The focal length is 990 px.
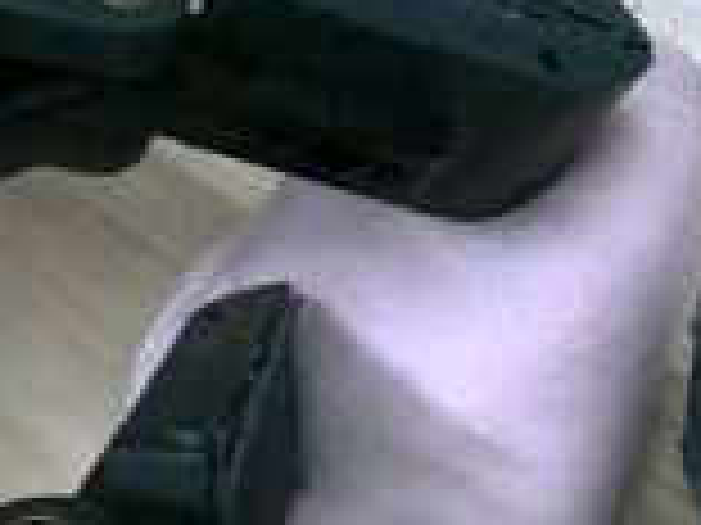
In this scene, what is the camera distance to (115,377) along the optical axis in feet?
0.45

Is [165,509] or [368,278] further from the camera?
[368,278]

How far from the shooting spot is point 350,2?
0.262 ft

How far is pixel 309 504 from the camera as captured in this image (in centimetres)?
9.0

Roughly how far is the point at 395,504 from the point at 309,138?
0.03 meters

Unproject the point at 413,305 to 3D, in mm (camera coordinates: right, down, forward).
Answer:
(6, 4, 90)

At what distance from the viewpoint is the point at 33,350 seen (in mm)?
143

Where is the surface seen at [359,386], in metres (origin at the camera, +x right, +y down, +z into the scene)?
(0.001, 0.011, 0.089)

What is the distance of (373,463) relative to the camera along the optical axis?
8.8 centimetres

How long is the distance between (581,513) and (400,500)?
16 millimetres

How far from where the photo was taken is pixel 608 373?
8.5cm

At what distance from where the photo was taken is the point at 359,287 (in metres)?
0.09

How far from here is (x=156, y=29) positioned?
7.4cm

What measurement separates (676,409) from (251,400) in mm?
58

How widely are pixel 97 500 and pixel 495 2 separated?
0.05 metres

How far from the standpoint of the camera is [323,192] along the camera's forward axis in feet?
0.32

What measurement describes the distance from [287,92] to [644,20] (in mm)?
66

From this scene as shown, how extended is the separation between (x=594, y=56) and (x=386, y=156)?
2.1cm

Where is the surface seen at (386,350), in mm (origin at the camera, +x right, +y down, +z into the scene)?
(3, 8, 89)
